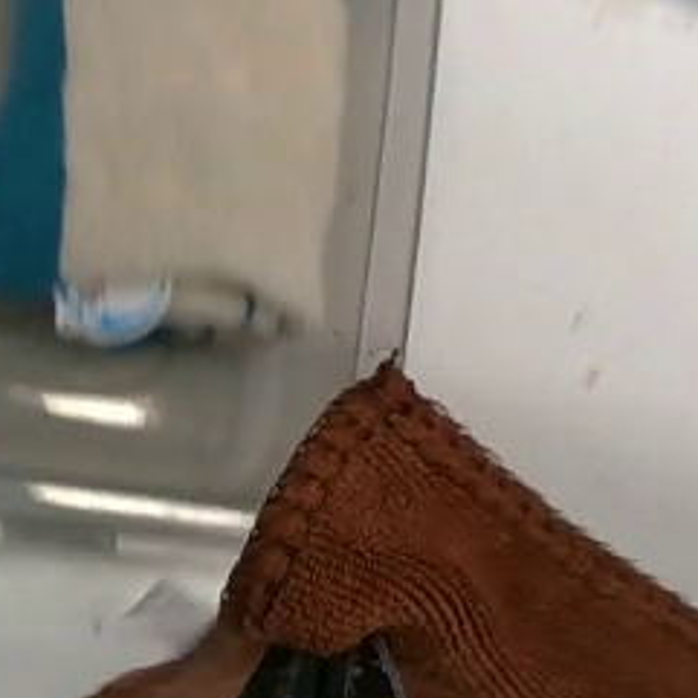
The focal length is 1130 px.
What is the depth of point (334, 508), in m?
0.155
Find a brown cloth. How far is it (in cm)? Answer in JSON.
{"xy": [537, 644], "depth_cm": 17.1}
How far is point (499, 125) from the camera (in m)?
0.524
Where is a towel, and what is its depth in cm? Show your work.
Location: (143, 195)
Opposite edges: (12, 62), (344, 93)
Apparent size = sqrt((344 - 12)^2 + (93 - 62)^2) = 333 px
Physical size ≈ 11.5 cm
Distance from the camera = focal length * physical size / apparent size = 1130 * 11.5 / 333 = 39.0 cm
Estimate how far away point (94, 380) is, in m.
0.434
